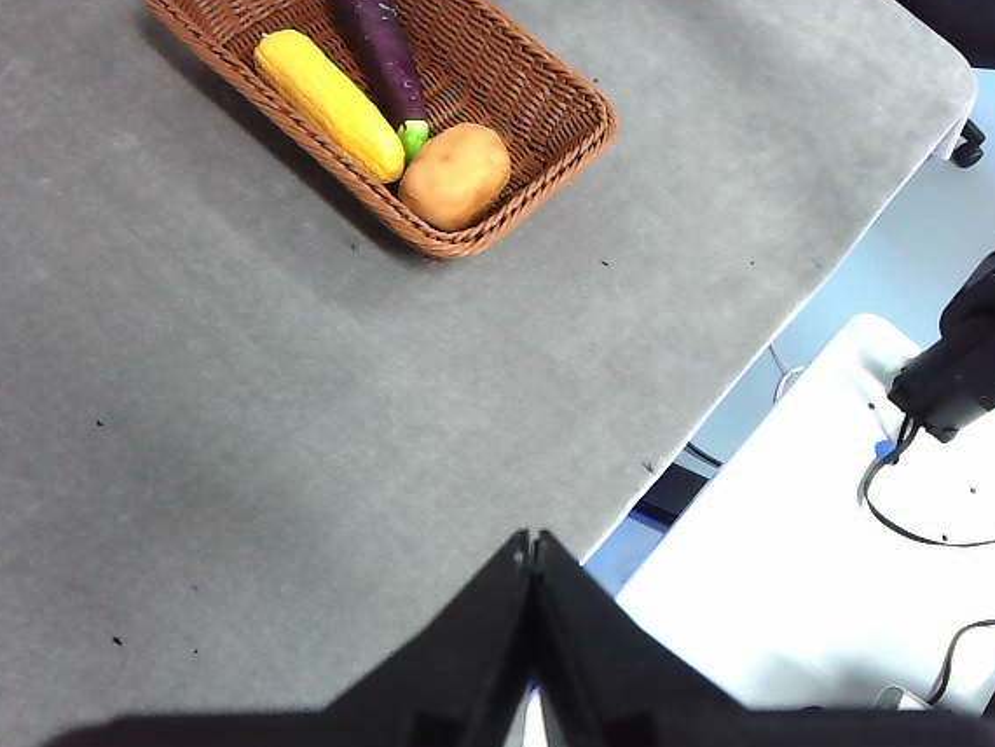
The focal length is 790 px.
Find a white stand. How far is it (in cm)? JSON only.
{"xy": [833, 573], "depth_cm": 52.7}
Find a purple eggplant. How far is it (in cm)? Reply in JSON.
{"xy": [381, 37], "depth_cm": 58.2}
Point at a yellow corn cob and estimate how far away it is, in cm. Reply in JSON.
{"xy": [329, 105], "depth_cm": 53.9}
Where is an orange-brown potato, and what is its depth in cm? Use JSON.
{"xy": [452, 173], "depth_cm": 54.5}
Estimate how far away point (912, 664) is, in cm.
51.5
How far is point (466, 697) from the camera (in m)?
0.08
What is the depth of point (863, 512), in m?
0.55
